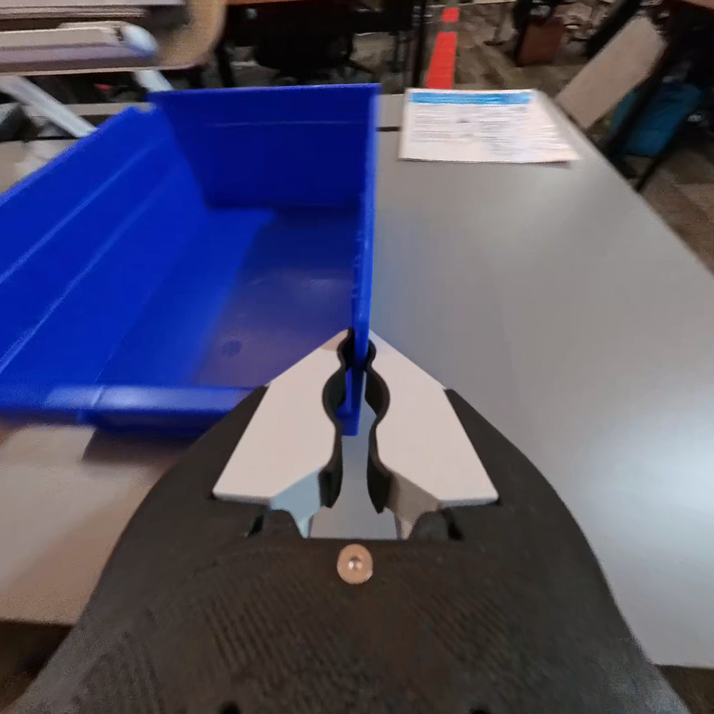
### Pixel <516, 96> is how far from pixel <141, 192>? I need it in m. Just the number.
0.621

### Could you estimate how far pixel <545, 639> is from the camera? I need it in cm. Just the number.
4.2

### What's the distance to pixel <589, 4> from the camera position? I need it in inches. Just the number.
153.6

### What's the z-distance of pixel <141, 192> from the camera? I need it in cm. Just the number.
25.6

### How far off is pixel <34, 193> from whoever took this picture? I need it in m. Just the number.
0.184

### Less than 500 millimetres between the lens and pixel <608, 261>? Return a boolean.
true

